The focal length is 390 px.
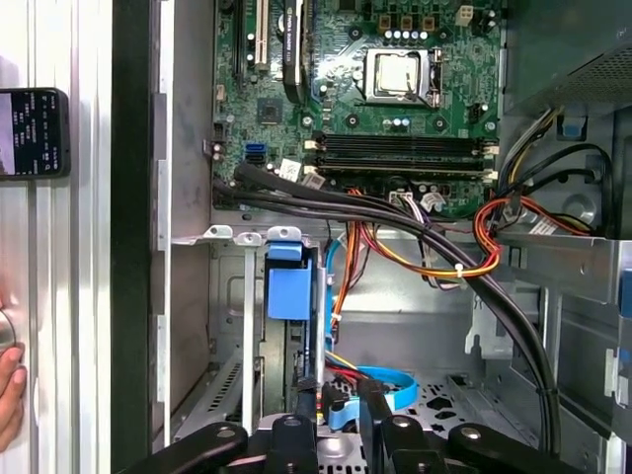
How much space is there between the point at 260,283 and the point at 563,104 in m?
0.281

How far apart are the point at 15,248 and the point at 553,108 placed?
0.491 metres

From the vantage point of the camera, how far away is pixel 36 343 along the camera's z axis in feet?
1.195

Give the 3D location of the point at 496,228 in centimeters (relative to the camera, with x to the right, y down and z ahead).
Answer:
(14.9, -1.1, 32.2)

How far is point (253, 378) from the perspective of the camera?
20.9cm

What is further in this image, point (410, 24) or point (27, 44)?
point (27, 44)

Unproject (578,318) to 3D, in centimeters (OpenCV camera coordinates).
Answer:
(16.1, 4.7, 23.7)

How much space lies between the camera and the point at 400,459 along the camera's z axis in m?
0.089

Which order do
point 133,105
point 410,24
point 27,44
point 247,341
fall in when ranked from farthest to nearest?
point 27,44
point 410,24
point 247,341
point 133,105

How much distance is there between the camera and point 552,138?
341 mm

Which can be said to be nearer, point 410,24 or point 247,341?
point 247,341

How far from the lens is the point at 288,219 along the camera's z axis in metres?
0.345

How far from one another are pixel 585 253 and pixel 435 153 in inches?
5.72

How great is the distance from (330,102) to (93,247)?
0.829 feet

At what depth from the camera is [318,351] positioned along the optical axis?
0.695 ft

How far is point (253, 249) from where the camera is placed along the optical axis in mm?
203

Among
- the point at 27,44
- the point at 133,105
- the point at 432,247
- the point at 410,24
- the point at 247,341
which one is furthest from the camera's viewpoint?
the point at 27,44

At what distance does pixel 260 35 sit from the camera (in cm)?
31.9

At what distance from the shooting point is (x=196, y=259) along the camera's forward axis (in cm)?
31.5

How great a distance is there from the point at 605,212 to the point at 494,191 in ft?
0.331

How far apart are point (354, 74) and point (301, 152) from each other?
8.0 cm

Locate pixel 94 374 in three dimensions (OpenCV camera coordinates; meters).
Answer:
(-0.209, 0.125, 0.365)

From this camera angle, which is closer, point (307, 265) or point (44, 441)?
point (307, 265)
